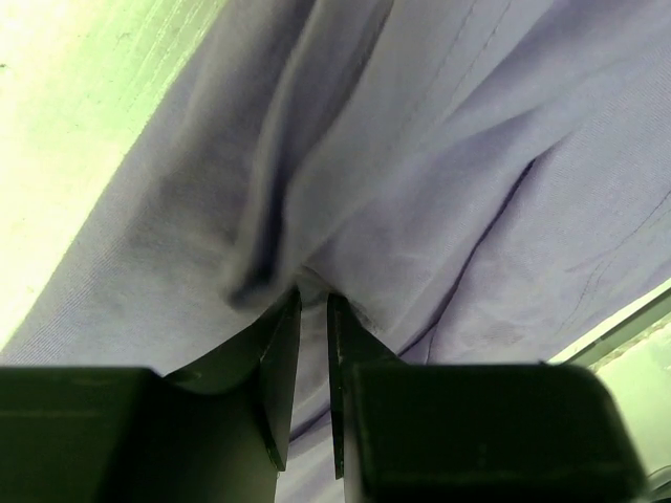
- Please tell me the depth of point <214, 97> as seen from the camera. Answer in a sentence.
- It's about 9.6 cm away.
- distance point <92, 171> and point <201, 384>
Answer in a sentence.
- I get 6.9 cm.
- point <92, 171> or point <201, 384> nearer to camera
Answer in a sentence.
- Point <201, 384> is nearer the lens.
- which is nearer, point <439, 143> or point <620, 296>
Answer in a sentence.
- I'd say point <439, 143>.
- So how far away from us is point <454, 232> in this picture? Answer in a sentence.
- It's 14.1 cm away.
- Estimate how far from the lens point <109, 228> is. Tell me briefly.
- Estimated at 11.1 cm.
